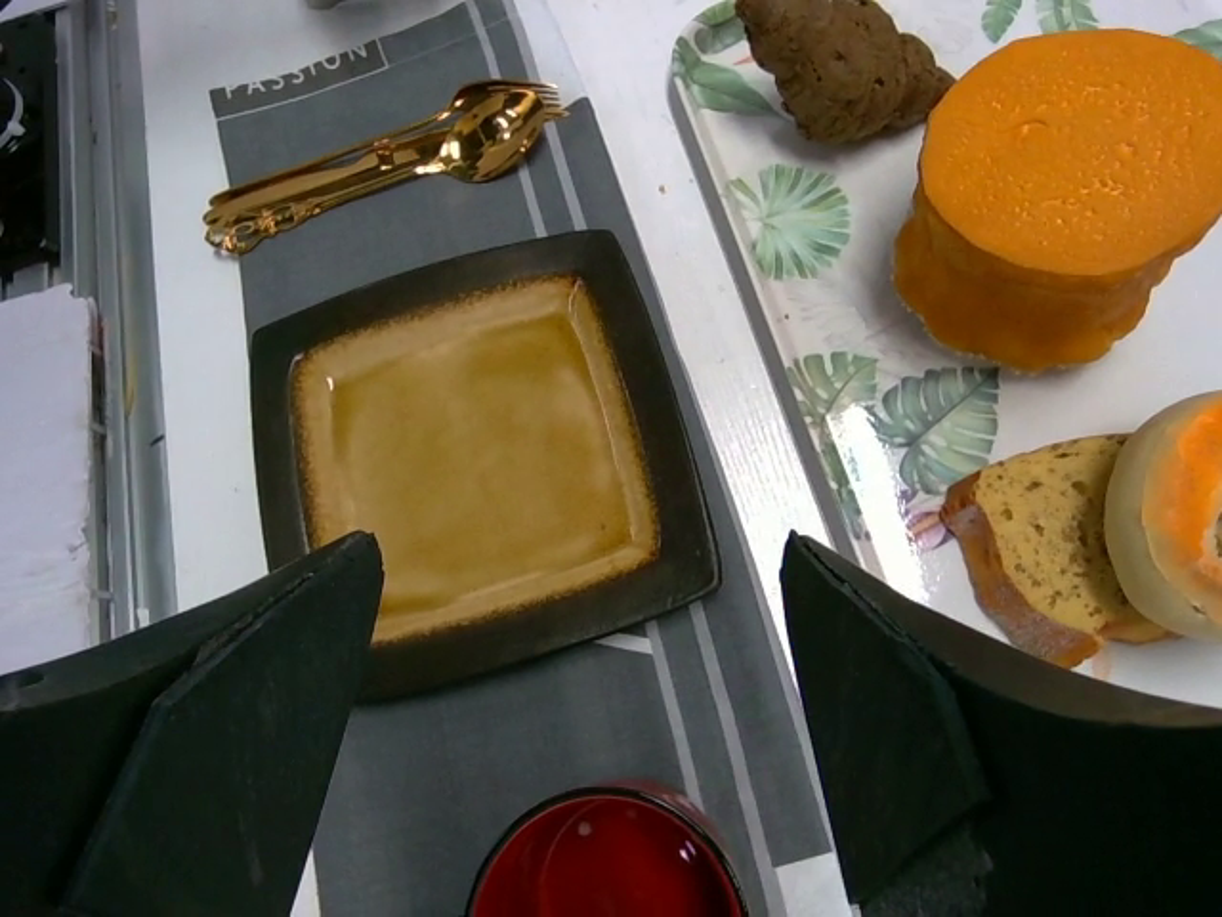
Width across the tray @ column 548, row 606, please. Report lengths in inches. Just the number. 7.9
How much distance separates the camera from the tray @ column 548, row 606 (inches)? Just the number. 12.7
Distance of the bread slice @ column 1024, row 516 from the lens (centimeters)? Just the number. 30.1
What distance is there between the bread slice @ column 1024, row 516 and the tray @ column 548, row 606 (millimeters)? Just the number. 199
